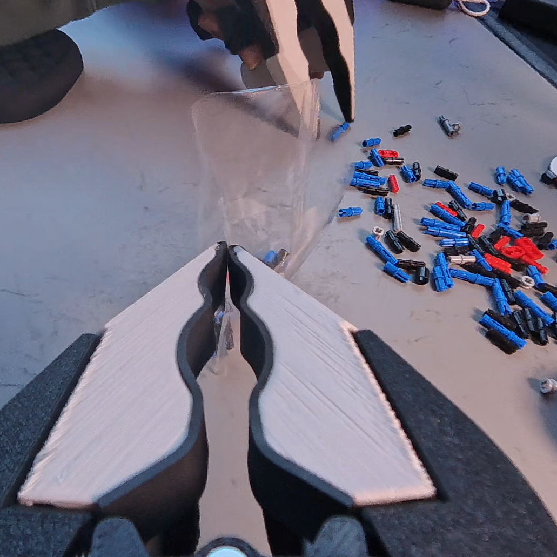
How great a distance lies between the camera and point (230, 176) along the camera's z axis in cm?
16.9

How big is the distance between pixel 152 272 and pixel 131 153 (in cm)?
10.7

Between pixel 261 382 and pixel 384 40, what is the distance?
0.473 metres

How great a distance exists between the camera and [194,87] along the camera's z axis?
1.171 ft

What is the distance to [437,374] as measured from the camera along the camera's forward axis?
226mm

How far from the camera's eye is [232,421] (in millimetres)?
191

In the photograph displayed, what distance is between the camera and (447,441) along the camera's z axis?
7.5 cm

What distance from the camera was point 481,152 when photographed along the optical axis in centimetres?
35.9

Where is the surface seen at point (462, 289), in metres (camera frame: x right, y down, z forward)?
(0.104, 0.007, 0.265)

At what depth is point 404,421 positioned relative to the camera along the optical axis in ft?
0.257

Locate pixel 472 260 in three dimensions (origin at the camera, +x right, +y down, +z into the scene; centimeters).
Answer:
(11.4, -1.0, 27.6)

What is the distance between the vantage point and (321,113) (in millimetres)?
359

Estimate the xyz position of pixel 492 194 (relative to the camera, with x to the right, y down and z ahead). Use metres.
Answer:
(0.144, -0.057, 0.321)

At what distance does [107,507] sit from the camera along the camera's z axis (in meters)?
0.059
